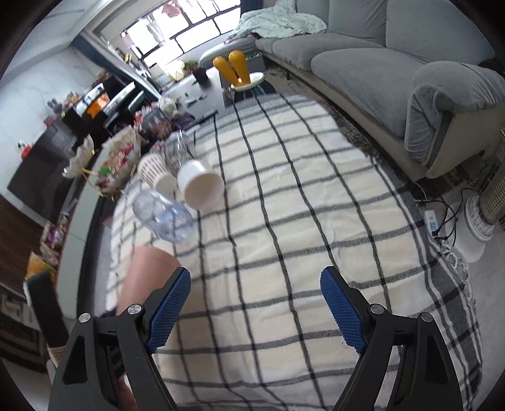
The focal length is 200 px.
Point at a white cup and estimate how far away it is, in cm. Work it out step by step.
Position in the image: (200, 186)
Opposite edges: (184, 200), (213, 169)
Size in the image = sqrt((213 - 184)**2 + (200 - 169)**2) = 42 px
Physical size ~ 6.2 cm
Distance from the camera = focal length * physical size / size in the image = 200 * 6.2 / 42 = 29.5 cm
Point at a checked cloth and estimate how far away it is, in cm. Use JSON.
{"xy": [256, 339], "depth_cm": 19.4}
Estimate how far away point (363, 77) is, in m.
0.49
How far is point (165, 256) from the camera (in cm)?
21.9
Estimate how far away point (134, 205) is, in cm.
30.1
